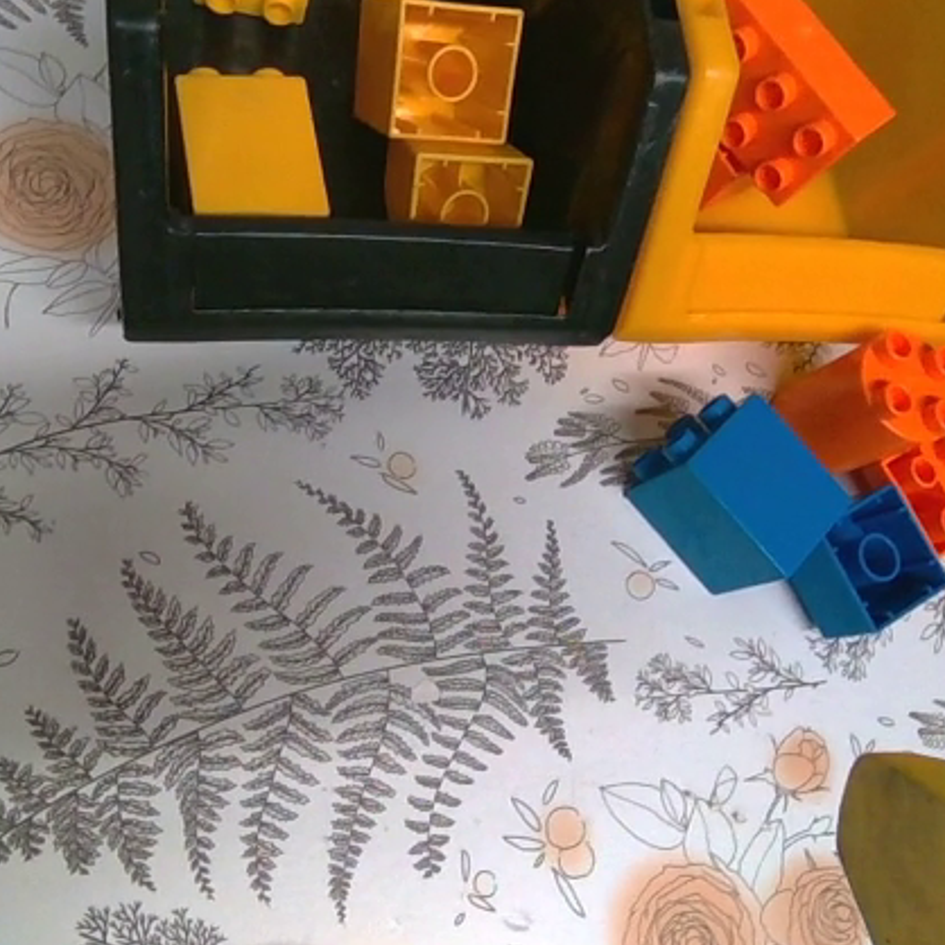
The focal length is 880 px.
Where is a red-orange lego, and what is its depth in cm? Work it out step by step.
Pixel: (887, 399)
Endpoints: (855, 351), (896, 453)
Size in pixels = sqrt((896 - 855)^2 + (453 - 351)^2) = 110 px
True size: about 3.0 cm
Distance = focal length * true size / size in pixels = 880 * 3.0 / 110 = 24.0 cm
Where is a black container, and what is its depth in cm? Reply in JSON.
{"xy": [600, 59], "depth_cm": 20.5}
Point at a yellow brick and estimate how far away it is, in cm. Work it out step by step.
Pixel: (254, 161)
Endpoints: (187, 154), (315, 136)
Size in pixels = sqrt((315 - 187)^2 + (154 - 136)^2) = 129 px
True size: about 3.1 cm
Distance = focal length * true size / size in pixels = 880 * 3.1 / 129 = 21.1 cm
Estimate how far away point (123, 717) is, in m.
0.200
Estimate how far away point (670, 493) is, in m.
0.230
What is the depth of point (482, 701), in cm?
22.1
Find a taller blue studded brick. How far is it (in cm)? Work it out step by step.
Pixel: (735, 493)
Endpoints: (675, 426), (800, 566)
Size in pixels = sqrt((800 - 675)^2 + (566 - 426)^2) = 188 px
True size: about 4.6 cm
Distance = focal length * true size / size in pixels = 880 * 4.6 / 188 = 21.5 cm
